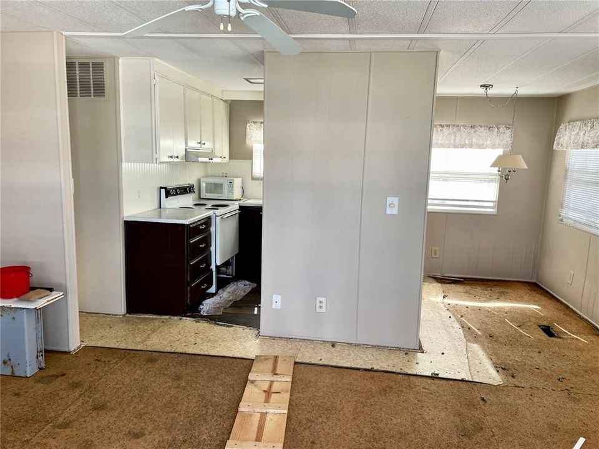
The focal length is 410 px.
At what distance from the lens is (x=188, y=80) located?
4.12 m

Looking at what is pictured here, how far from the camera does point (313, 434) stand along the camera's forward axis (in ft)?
7.21

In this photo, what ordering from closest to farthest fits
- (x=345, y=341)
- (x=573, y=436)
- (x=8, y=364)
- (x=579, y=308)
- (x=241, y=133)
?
1. (x=573, y=436)
2. (x=8, y=364)
3. (x=345, y=341)
4. (x=579, y=308)
5. (x=241, y=133)

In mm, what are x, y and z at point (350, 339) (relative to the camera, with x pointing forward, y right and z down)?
(3256, 412, 921)

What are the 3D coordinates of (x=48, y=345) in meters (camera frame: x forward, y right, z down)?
(2.99, -1.84, 0.89)

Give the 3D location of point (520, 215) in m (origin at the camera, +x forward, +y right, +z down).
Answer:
(5.06, 2.74, -0.11)

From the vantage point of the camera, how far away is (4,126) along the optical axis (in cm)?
280

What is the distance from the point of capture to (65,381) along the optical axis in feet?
8.54

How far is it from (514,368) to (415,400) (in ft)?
3.08

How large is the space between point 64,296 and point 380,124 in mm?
2604

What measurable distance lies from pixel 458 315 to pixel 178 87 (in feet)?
11.4

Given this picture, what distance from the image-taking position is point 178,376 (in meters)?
2.71

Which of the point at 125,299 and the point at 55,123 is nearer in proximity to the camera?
the point at 55,123

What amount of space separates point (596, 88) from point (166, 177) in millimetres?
4419

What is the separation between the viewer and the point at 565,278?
14.4 feet

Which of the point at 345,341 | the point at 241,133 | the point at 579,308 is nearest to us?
the point at 345,341

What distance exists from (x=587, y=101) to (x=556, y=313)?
7.10 ft

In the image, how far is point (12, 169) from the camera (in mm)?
2836

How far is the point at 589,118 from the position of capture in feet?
13.2

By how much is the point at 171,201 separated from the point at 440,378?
311cm

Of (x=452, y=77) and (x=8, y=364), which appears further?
(x=452, y=77)

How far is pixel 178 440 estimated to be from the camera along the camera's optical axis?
83.3 inches

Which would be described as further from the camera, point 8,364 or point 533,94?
point 533,94
